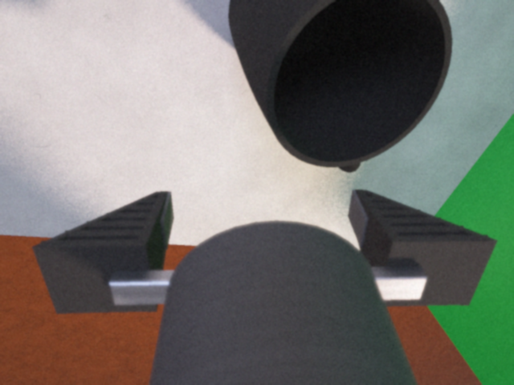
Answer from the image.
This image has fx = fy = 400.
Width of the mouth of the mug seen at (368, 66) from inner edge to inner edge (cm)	8
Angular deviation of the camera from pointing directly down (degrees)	43
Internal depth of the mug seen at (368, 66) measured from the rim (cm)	11
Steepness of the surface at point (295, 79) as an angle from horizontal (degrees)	83
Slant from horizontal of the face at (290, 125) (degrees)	88
